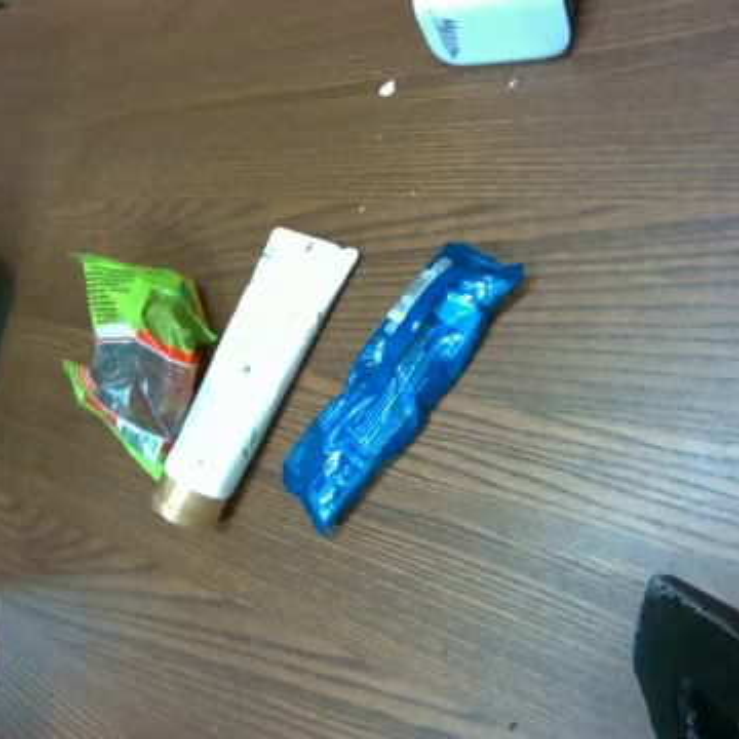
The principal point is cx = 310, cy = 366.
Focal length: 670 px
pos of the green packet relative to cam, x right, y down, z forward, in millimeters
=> (-128, 11, 489)
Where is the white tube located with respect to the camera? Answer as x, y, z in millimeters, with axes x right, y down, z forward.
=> (-4, -69, 457)
